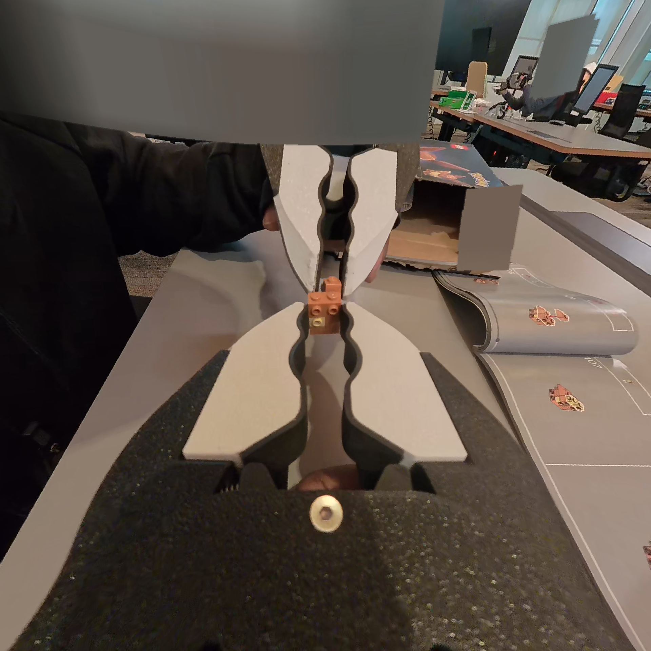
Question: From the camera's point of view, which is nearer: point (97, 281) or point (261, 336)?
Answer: point (261, 336)

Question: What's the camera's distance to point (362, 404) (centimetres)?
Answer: 7.6

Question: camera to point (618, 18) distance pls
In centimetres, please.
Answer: 464.1

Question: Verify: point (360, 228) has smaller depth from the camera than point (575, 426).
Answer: Yes.

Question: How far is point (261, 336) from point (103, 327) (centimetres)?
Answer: 21.9

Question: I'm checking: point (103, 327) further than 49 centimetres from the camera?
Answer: No.

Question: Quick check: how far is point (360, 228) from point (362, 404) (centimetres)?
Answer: 9.9

